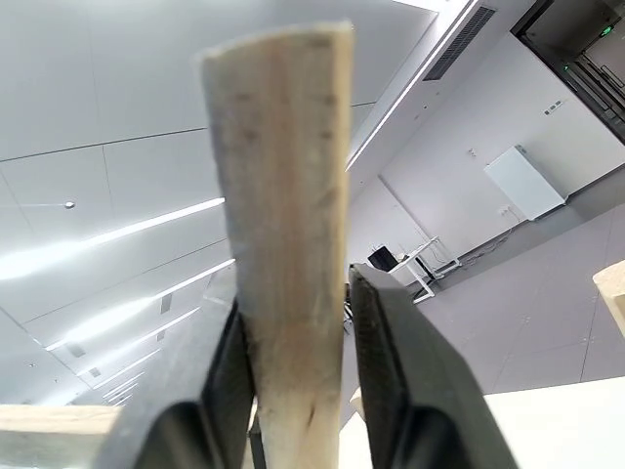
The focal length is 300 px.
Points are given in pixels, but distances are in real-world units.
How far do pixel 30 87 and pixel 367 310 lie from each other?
207.3cm

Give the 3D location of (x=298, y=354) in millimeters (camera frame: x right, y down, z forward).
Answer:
(-3, 25, 71)

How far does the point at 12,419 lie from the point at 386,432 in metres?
0.159

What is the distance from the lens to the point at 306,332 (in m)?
0.069

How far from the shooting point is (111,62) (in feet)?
5.020

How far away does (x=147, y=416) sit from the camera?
0.052 m

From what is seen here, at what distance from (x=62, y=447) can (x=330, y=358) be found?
0.129 meters

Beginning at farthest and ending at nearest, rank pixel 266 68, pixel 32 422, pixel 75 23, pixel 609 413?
1. pixel 75 23
2. pixel 609 413
3. pixel 32 422
4. pixel 266 68

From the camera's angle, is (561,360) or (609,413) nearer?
(609,413)

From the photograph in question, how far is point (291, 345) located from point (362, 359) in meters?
0.020

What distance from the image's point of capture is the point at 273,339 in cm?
6.9

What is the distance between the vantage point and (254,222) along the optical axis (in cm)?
6.1

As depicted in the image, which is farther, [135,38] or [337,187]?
[135,38]

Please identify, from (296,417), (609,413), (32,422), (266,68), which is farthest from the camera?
(609,413)

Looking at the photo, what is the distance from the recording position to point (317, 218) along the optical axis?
0.200ft

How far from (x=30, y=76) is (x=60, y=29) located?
0.270 m

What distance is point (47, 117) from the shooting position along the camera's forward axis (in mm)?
1556

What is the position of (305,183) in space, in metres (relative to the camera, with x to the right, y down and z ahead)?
(-0.001, -0.014, 0.059)

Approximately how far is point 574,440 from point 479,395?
434 millimetres

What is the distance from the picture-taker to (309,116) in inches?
2.18

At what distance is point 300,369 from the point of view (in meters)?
0.073

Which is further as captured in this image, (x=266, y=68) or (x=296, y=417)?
(x=296, y=417)

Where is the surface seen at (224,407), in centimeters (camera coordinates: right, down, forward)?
(-1.8, 3.2, 6.1)
